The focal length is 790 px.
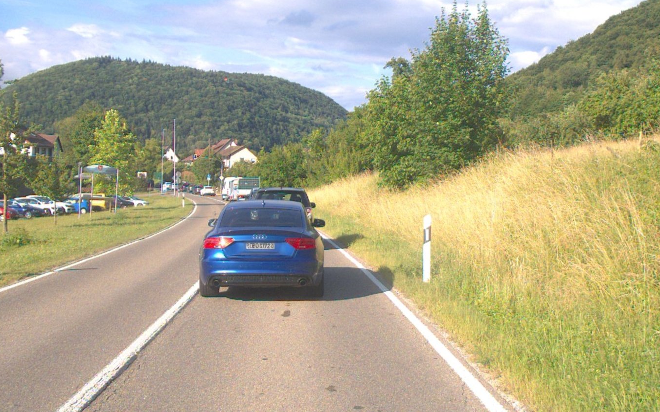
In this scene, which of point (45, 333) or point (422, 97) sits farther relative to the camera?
point (422, 97)

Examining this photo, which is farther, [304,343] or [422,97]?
[422,97]

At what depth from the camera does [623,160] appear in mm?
18085

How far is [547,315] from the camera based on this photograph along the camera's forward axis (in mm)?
8927

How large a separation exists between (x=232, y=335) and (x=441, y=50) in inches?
1083

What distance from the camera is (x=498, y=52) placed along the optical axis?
3452cm

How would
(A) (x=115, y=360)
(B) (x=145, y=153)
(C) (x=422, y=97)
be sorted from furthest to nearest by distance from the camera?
(B) (x=145, y=153) → (C) (x=422, y=97) → (A) (x=115, y=360)

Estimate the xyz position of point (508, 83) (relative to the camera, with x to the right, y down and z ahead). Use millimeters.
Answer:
(7824, -5130, 34562)

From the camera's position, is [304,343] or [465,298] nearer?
[304,343]

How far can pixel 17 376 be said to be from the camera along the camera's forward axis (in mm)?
6594

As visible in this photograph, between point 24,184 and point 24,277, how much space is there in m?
24.1

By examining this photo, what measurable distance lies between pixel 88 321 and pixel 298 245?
290 cm

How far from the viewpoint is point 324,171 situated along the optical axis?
7050 centimetres

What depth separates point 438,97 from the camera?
108 feet

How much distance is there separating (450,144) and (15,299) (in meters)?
24.3

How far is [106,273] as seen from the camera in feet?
48.2

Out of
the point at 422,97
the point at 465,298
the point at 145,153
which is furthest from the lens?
the point at 145,153

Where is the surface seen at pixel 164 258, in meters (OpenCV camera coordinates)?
(-3.72, 1.13, 17.86)

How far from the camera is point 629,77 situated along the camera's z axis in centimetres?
5567

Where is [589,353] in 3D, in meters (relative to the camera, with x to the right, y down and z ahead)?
(2.10, 1.14, 6.39)

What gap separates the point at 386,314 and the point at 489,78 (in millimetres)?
25410

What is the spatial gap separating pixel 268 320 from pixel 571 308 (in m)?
3.53

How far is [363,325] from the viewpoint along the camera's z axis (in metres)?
9.26
